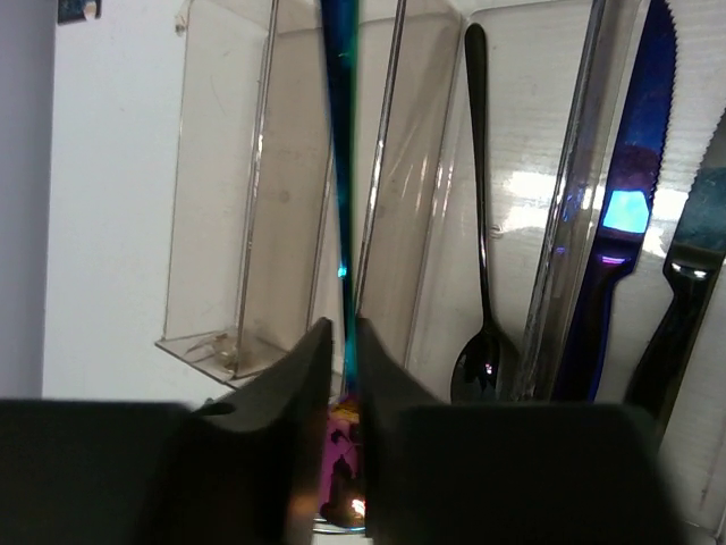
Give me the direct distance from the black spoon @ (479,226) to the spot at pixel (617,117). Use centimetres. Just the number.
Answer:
7.8
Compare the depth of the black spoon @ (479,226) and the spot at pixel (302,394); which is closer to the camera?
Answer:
spot at pixel (302,394)
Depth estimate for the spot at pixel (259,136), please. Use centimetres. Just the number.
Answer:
32.9
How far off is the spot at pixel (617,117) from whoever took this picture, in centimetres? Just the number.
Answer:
19.5
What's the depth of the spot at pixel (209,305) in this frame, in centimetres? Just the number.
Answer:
37.0
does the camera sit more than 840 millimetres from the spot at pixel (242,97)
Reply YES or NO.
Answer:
NO.
